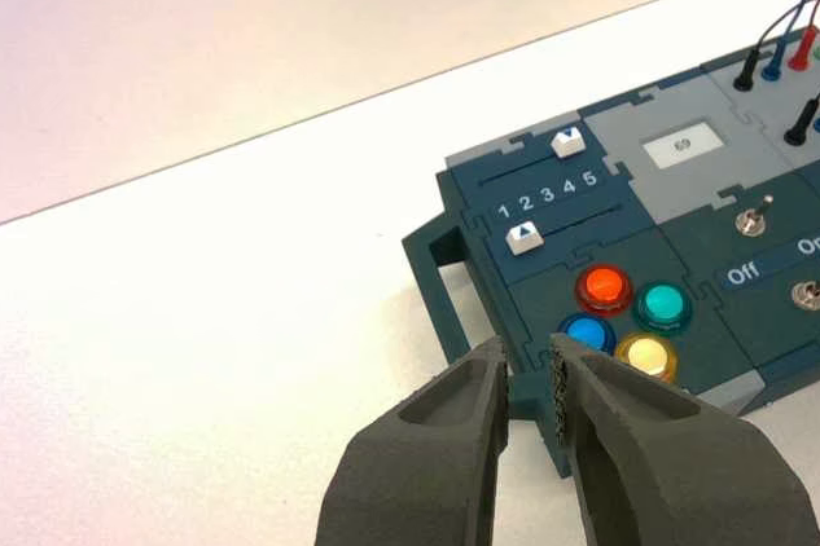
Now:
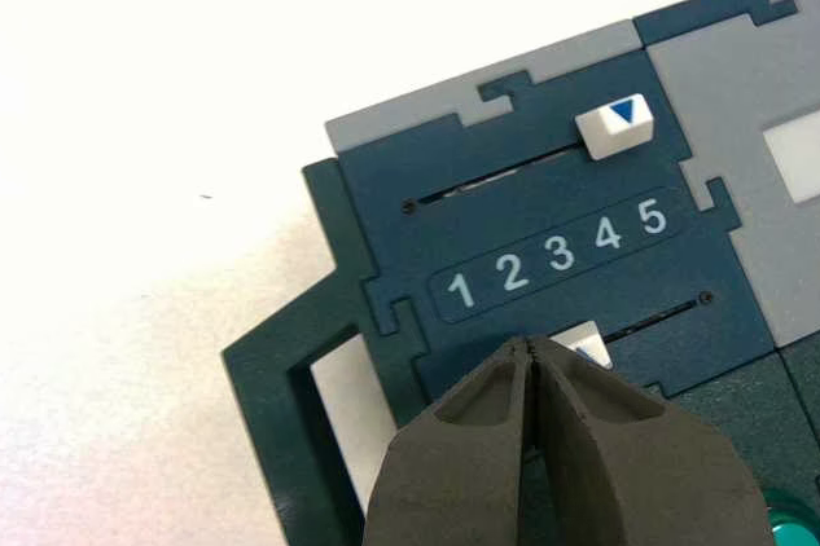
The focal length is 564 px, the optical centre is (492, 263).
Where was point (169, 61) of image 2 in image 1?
[363, 177]
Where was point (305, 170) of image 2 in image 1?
[436, 174]
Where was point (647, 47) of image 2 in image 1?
[583, 118]
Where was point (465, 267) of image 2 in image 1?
[505, 202]
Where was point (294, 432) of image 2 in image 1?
[432, 266]
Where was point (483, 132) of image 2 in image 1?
[511, 155]
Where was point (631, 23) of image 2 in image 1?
[576, 111]
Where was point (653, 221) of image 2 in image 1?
[590, 180]
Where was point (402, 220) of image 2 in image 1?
[478, 188]
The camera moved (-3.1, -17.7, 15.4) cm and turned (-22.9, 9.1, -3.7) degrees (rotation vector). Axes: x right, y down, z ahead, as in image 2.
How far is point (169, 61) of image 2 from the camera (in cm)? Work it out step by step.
Match in image 1: (363, 177)
Lens distortion: small
Corrected for the turn = (363, 177) rotated by (22.9, -9.1, 3.7) degrees = (247, -112)
Parallax in y = -112 − 61 = -173 px
Pixels from centre = -112 − 263 = -375 px
Depth = (focal length × move down − pixels from centre × move ahead) ÷ parallax = (564 × (-17.7) − (-375) × 15.4) ÷ (-173) = (-9982.8 − (-5775)) ÷ (-173) = -4207.8 ÷ (-173) = 24.3 cm
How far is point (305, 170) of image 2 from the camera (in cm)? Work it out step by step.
Match in image 1: (436, 174)
Lens distortion: small
Corrected for the turn = (436, 174) rotated by (22.9, -9.1, 3.7) degrees = (340, -103)
Parallax in y = -103 − 170 = -273 px
Pixels from centre = -103 − 263 = -366 px
Depth = (focal length × move down − pixels from centre × move ahead) ÷ parallax = (564 × (-17.7) − (-366) × 15.4) ÷ (-273) = (-9982.8 − (-5636.4)) ÷ (-273) = -4346.4 ÷ (-273) = 15.9 cm
